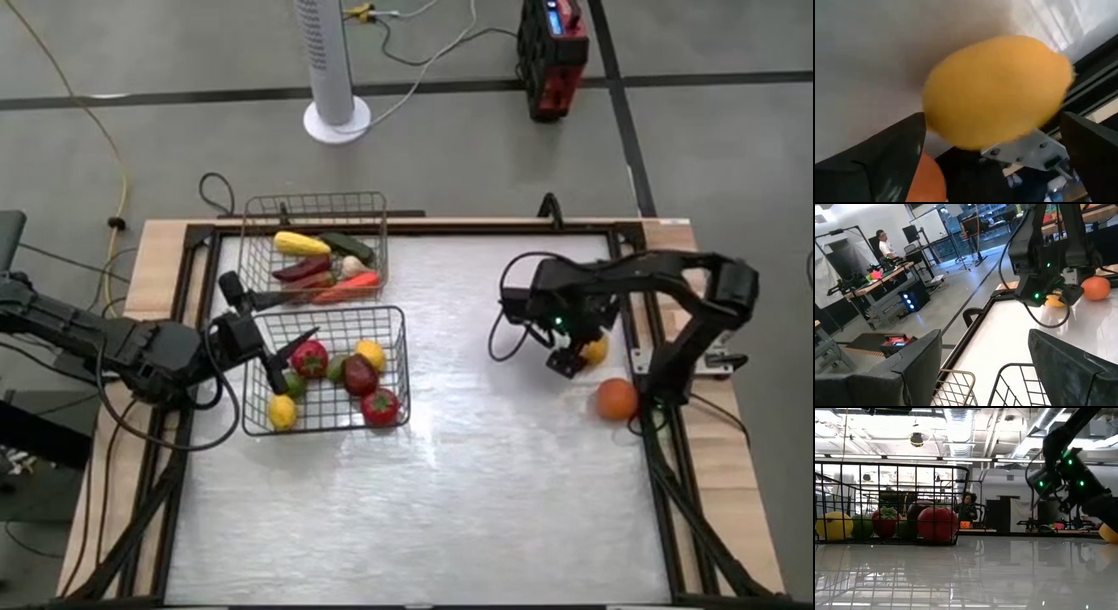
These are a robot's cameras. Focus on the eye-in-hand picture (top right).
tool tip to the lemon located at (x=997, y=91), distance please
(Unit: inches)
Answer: 0.7 inches.
